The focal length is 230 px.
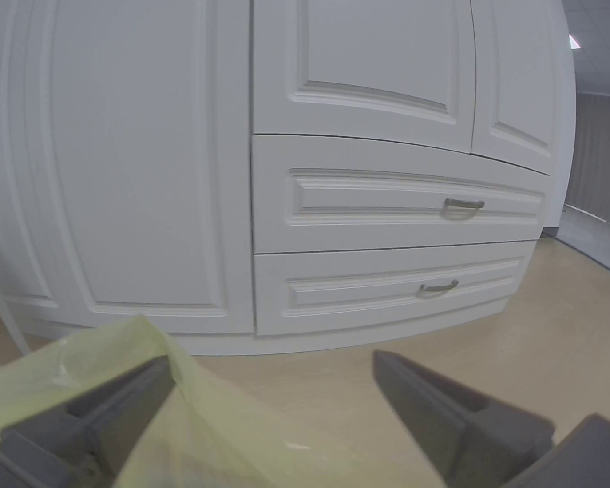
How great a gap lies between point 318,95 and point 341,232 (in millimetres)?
211

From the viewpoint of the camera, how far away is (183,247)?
33.7 centimetres

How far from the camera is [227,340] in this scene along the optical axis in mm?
444

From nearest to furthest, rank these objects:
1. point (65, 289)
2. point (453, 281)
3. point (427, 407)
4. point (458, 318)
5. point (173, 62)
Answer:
point (427, 407) → point (173, 62) → point (65, 289) → point (453, 281) → point (458, 318)

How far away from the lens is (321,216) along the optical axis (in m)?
0.363

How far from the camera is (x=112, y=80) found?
21.0cm

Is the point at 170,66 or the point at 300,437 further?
the point at 300,437

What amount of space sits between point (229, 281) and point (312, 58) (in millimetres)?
368

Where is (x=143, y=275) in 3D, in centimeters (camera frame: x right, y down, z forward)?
(-28.0, 5.8, 34.1)

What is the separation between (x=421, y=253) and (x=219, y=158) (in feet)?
1.315

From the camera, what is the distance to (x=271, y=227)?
35.3cm

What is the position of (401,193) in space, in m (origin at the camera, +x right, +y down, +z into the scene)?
(0.163, -0.083, 0.374)

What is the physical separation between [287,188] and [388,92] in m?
0.215

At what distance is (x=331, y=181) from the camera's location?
1.127ft

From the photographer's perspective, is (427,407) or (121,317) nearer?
(427,407)

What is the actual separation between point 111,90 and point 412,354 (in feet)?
2.555

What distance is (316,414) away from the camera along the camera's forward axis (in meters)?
0.368

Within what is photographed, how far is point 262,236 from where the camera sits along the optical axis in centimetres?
35.6

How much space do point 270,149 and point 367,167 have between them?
0.150 m

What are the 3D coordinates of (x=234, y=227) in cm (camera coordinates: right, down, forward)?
(-10.7, -2.6, 34.2)

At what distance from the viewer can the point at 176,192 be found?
0.300 meters

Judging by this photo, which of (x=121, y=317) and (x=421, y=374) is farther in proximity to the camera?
(x=121, y=317)

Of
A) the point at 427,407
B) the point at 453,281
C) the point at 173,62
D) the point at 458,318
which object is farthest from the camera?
the point at 458,318
